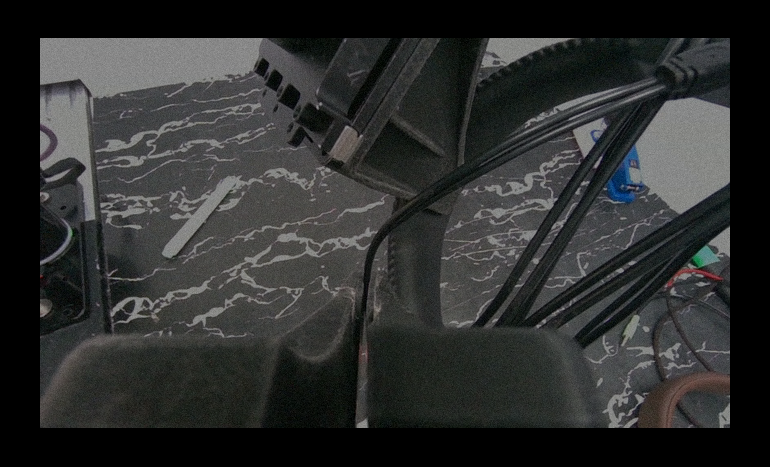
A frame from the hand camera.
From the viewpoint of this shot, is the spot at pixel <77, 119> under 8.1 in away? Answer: No.
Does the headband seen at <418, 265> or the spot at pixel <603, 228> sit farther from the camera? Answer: spot at pixel <603, 228>
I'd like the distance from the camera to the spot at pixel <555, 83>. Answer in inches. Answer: 5.2
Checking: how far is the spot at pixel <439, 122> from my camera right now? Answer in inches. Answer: 5.3
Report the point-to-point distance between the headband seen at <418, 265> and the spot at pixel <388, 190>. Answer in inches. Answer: 2.0
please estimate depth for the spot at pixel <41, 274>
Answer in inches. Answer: 13.7
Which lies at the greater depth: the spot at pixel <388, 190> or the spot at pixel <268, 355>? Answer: spot at pixel <388, 190>
